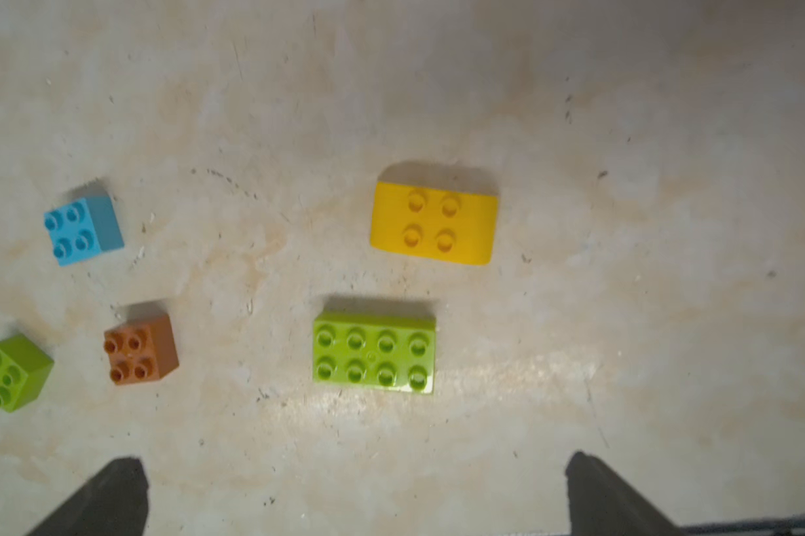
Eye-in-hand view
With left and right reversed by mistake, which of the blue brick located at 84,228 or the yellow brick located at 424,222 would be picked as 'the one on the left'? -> the yellow brick
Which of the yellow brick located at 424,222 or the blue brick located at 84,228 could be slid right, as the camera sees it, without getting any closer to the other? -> the yellow brick
